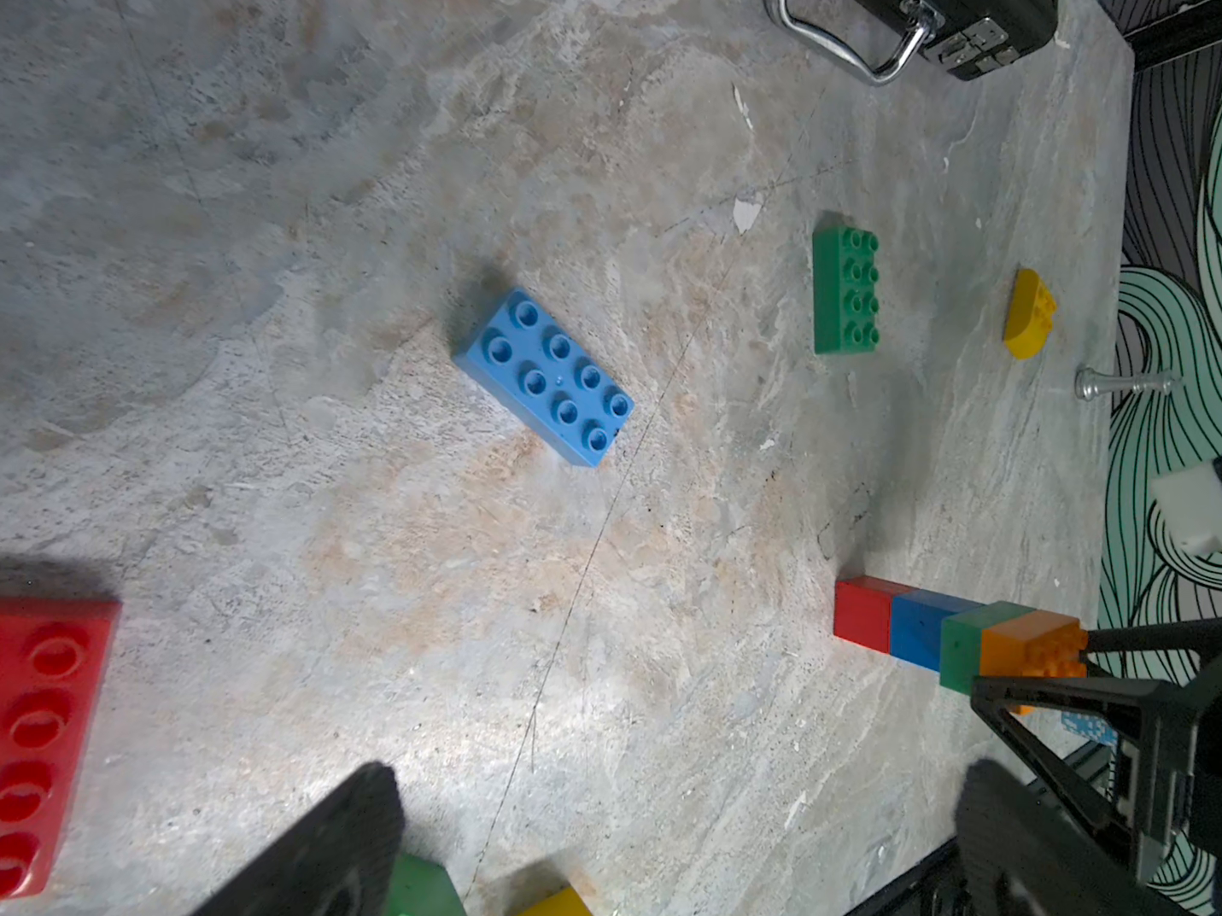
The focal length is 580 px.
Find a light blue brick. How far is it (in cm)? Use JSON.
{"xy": [520, 358], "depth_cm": 20.7}
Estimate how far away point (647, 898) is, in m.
0.279
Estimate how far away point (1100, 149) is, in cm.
58.2
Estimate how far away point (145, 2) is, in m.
0.159
